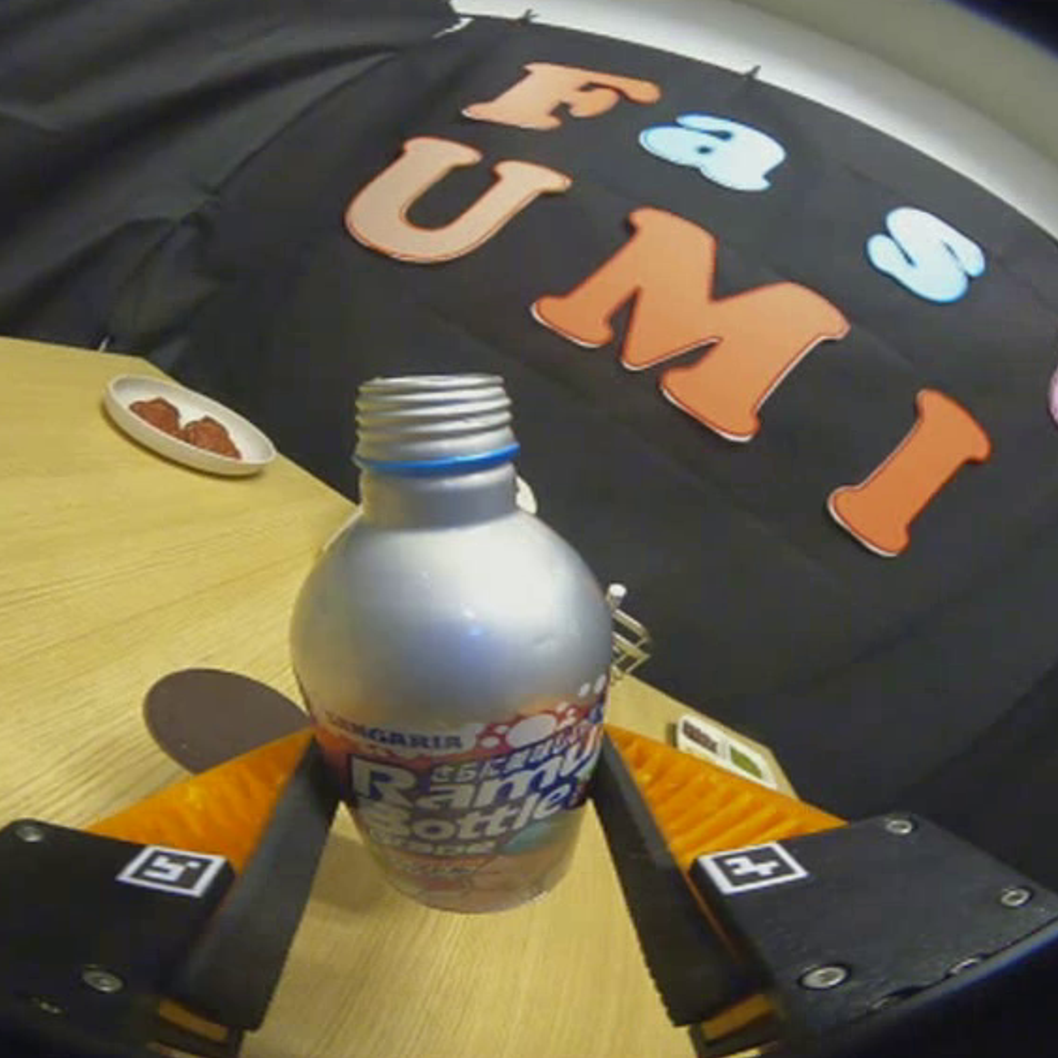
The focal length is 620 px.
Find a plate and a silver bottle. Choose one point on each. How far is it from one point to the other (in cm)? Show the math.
Plate: pixel (134, 388), depth ≈ 56.4 cm
Silver bottle: pixel (451, 636), depth ≈ 9.8 cm
Offset across the image ≈ 37.2 cm
Depth offset = 56.4 − 9.8 = 46.6 cm
Total distance = √(offset across the image² + depth offset²) = √(37.2² + 46.6²) = 59.6 cm
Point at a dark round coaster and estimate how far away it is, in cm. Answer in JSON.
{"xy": [217, 711], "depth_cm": 27.7}
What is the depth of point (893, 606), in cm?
66.5
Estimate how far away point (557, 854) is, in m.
0.133
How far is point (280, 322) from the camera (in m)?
0.818
